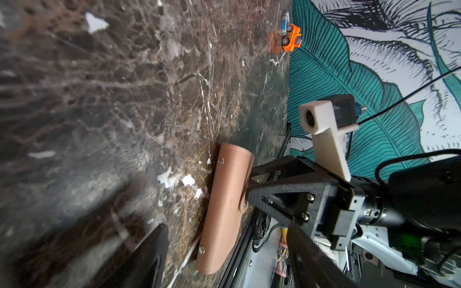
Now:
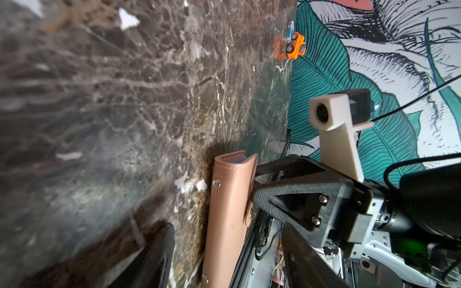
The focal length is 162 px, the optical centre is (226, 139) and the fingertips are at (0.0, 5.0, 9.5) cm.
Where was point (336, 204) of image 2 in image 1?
[322, 202]
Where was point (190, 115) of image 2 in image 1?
[171, 112]
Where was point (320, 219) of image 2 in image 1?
[308, 215]
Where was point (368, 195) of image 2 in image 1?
[350, 193]
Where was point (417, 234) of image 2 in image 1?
[412, 228]
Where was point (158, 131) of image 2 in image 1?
[136, 129]
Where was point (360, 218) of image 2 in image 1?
[342, 213]
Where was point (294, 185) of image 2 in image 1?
[283, 185]
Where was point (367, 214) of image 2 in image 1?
[350, 210]
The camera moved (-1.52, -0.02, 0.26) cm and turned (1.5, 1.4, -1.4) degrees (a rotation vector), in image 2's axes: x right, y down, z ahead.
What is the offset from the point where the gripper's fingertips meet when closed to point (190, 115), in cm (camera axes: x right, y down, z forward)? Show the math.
In image 1: (171, 112)
Lens distortion: small
Corrected for the turn = (171, 112) rotated by (-1.5, -1.4, 1.4) degrees = (167, 115)
Parallax in x = 167 − 190 = -23 px
Pixels from centre = 167 − 226 = -59 px
Depth = (focal length × move right − pixels from centre × move ahead) ÷ parallax = (162 × (-1.52) − (-59) × 0.26) ÷ (-23) = (-246.24 − (-15.34)) ÷ (-23) = -230.9 ÷ (-23) = 10.0 cm
Right of the camera = (x − centre x) × depth ÷ focal length = (190 − 226) × 10.0 ÷ 162 = -2.2 cm
Down from the camera = (y − centre y) × depth ÷ focal length = (115 − 139) × 10.0 ÷ 162 = -1.5 cm
From the fingertips = (right, down, depth) − fingertips = (-2.2, -1.5, 10.0) − (0.0, 5.0, 9.5) = (-2.2, -6.5, 0.5) cm
Would the fingertips close on that exact spot? no
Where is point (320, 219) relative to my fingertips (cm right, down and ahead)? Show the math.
In image 1: (308, 215)
Lens distortion: small
Corrected for the turn = (308, 215) rotated by (-1.5, -1.4, 1.4) degrees = (302, 221)
Parallax in x = 302 − 320 = -18 px
Pixels from centre = 302 − 226 = 76 px
Depth = (focal length × move right − pixels from centre × move ahead) ÷ parallax = (162 × (-1.52) − 76 × 0.26) ÷ (-18) = (-246.24 − 19.76) ÷ (-18) = -266 ÷ (-18) = 14.8 cm
Right of the camera ≈ 8.6 cm
Down from the camera ≈ 6.8 cm
From the fingertips = (right, down, depth) − fingertips = (8.6, 6.8, 14.8) − (0.0, 5.0, 9.5) = (8.6, 1.8, 5.3) cm
Would the fingertips close on that exact spot? no
